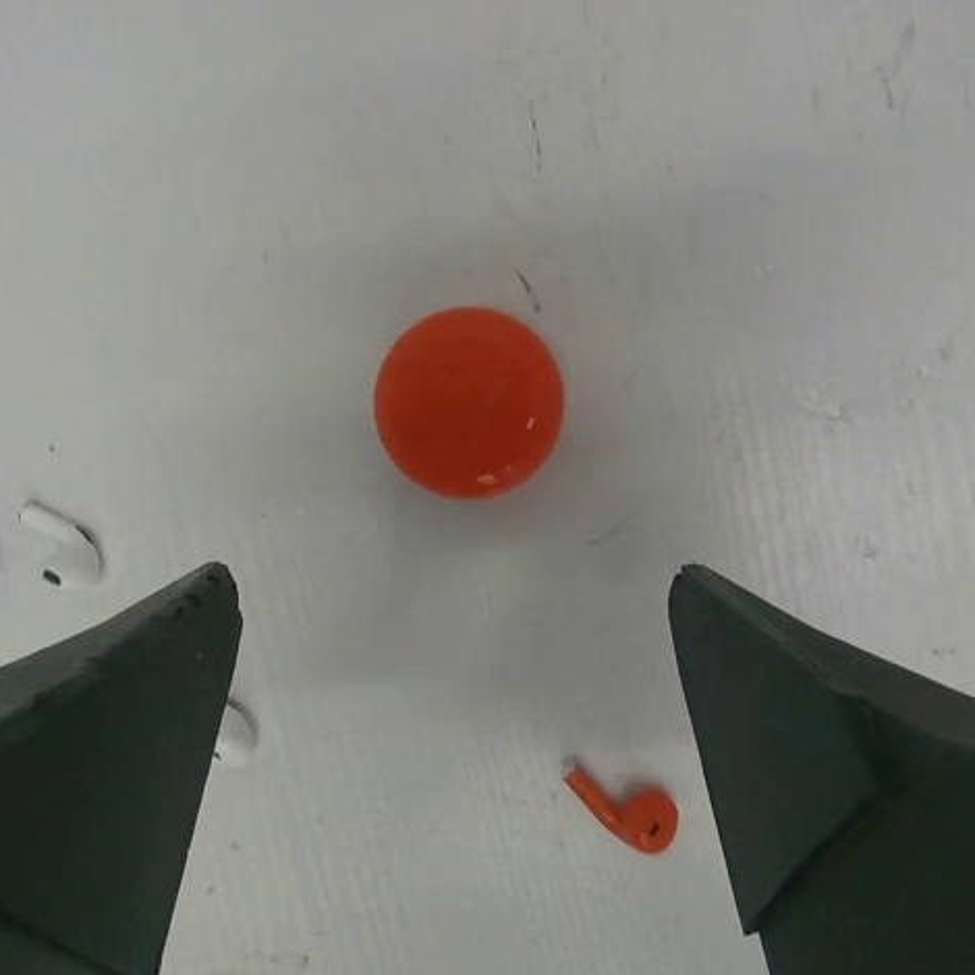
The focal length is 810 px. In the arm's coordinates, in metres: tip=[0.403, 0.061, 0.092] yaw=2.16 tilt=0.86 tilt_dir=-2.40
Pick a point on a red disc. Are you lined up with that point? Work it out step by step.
Red disc: at (467, 397)
Where the gripper would land if lowered straight down: (503, 541)
Error right in the image ≈ -0.007 m
Error up in the image ≈ 0.038 m
Image right, in the arm's axes = (cos(yaw), sin(yaw)) = (cos(2.16), sin(2.16)) = (-0.556, 0.831)
Image up, in the arm's axes = (-sin(yaw), cos(yaw)) = (-0.831, -0.556)
Move = error right * image right + error up * image up = -0.007 * (-0.556, 0.831) + 0.038 * (-0.831, -0.556) = (-0.028, -0.027) m
Goal = tip + move = (0.403, 0.061) + (-0.028, -0.027) = (0.375, 0.034) m
Length of the move = sqrt((-0.028)^2 + (-0.027)^2) = 0.039 m
Lined up (within 0.02 m)? 0.039 >= 0.02, so no
